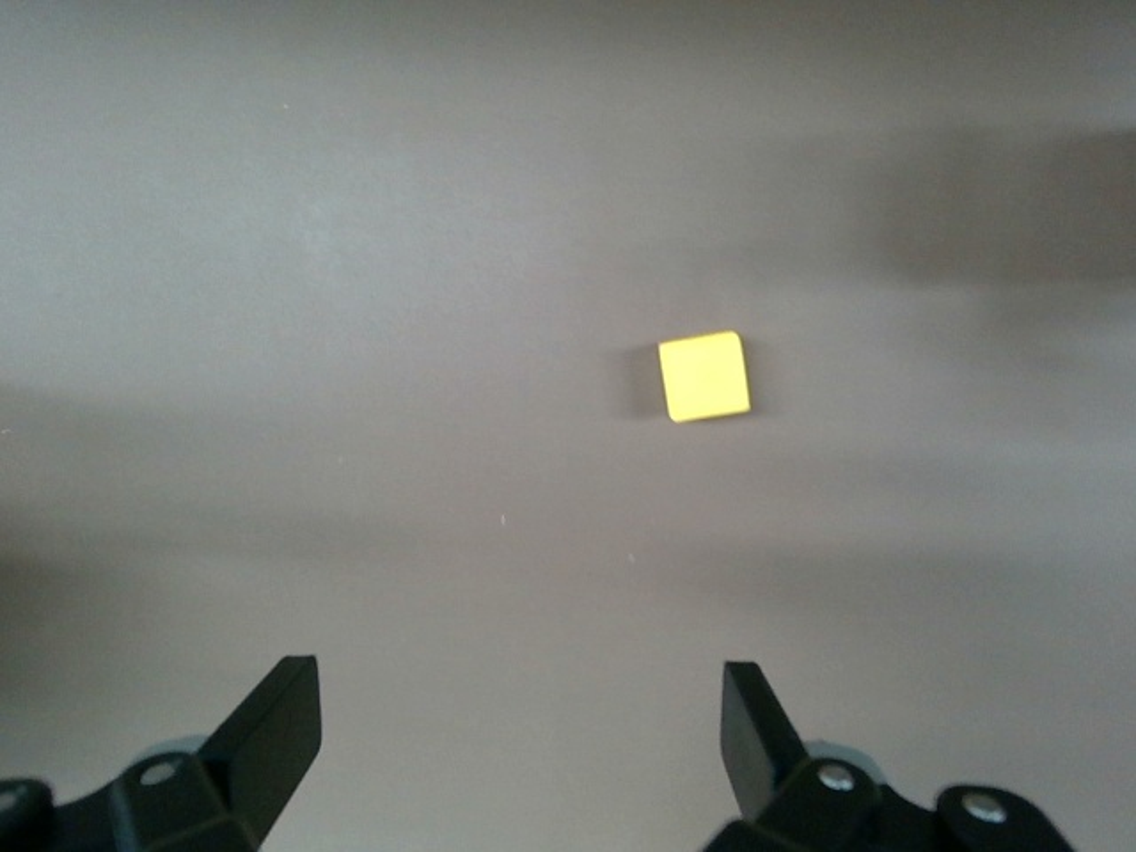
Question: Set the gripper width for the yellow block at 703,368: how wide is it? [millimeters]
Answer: 50 mm

